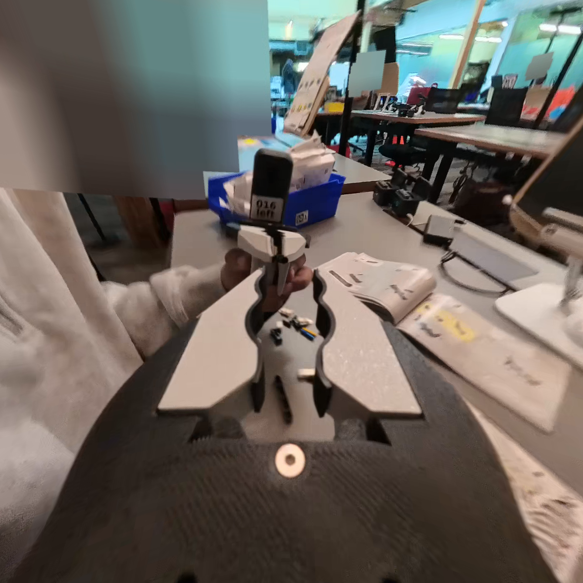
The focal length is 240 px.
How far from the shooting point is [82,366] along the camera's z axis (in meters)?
0.209

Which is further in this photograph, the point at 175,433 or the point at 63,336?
the point at 63,336

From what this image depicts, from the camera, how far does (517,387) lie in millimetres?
295

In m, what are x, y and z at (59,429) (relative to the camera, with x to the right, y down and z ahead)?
(-0.170, 0.101, 0.179)

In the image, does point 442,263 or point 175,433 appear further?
point 442,263

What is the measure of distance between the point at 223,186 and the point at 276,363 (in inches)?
20.07

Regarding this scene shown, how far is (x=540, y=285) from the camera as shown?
0.445 meters

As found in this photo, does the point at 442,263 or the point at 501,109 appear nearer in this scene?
the point at 442,263

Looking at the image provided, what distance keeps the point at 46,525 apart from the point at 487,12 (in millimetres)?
8345

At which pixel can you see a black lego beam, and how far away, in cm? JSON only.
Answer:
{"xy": [282, 399], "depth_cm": 28.1}

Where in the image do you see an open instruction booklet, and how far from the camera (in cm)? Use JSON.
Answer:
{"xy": [378, 284], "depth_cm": 40.8}

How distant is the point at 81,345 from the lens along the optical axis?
21.3 centimetres

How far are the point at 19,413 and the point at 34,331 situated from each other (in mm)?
61

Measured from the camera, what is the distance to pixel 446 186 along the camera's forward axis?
3.128m

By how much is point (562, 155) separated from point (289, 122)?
3.874 feet

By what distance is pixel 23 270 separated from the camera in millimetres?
195

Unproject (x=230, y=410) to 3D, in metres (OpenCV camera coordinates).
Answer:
(-0.017, 0.032, 0.067)

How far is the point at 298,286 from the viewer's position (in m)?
0.271

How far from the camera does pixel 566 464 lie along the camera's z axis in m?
0.237
